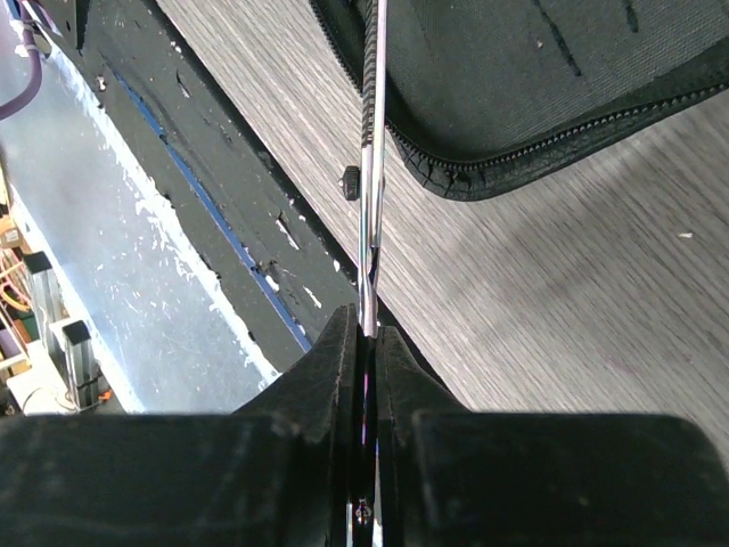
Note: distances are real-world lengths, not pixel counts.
Between pixel (682, 148) and pixel (354, 336), the distance is 8.8 centimetres.
The vector from pixel (489, 156) to pixel (288, 423) has a length of 11.5 centimetres.
Pixel (227, 202) is at a depth of 27.0 centimetres.
